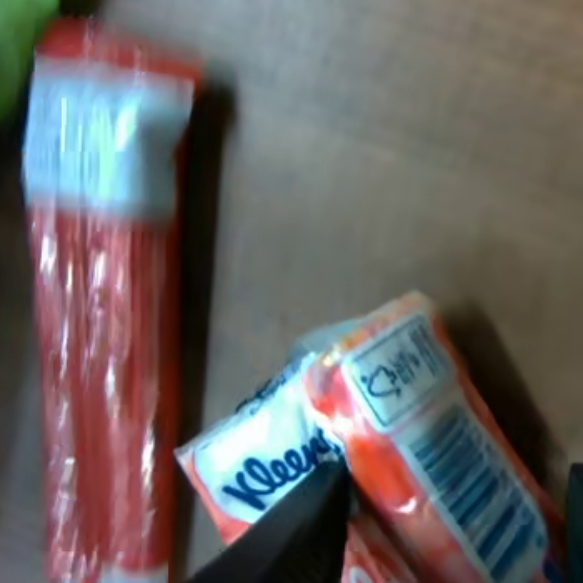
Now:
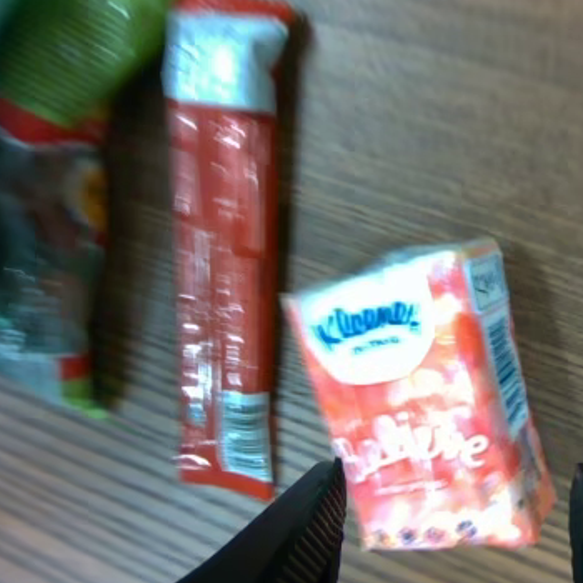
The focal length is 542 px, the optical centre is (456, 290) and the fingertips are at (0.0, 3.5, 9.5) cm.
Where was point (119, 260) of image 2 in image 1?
out of view
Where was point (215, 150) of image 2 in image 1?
[89, 276]
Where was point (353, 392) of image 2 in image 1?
out of view
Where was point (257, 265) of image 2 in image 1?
[150, 426]
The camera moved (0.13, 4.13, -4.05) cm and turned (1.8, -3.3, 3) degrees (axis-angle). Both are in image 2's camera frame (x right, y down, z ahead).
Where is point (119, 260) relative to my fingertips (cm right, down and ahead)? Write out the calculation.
In image 1: out of view, so can't triangulate
Depth by eye ≈ 17.8 cm
Right of the camera = (x − centre x) × depth ÷ focal length = (119 − 456) × 17.8 ÷ 542 = -11.1 cm
Down from the camera = (y − centre y) × depth ÷ focal length = (260 − 290) × 17.8 ÷ 542 = -1.0 cm
Offset = (right, down, depth) − fingertips = (-11.1, -1.0, 17.8) − (0.0, 3.5, 9.5) = (-11.1, -4.5, 8.3) cm
Between the fingers? no
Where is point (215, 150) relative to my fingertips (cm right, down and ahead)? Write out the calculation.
In image 1: (89, 276)
Lens distortion: small
Corrected for the turn = (89, 276) rotated by (-1.8, 3.3, -3) degrees = (133, 311)
Shift in y = 311 − 150 = 161 px
Pixels from centre = 311 − 290 = 21 px
Depth = (focal length × move down − pixels from centre × move ahead) ÷ shift = (542 × 4.13 − 21 × (-4.05)) ÷ 161 = (2238.46 − (-85.05)) ÷ 161 = 2323.51 ÷ 161 = 14.4 cm
Right of the camera = (x − centre x) × depth ÷ focal length = (215 − 456) × 14.4 ÷ 542 = -6.4 cm
Down from the camera = (y − centre y) × depth ÷ focal length = (150 − 290) × 14.4 ÷ 542 = -3.7 cm
Offset = (right, down, depth) − fingertips = (-6.4, -3.7, 14.4) − (0.0, 3.5, 9.5) = (-6.4, -7.2, 4.9) cm
Between the fingers? no
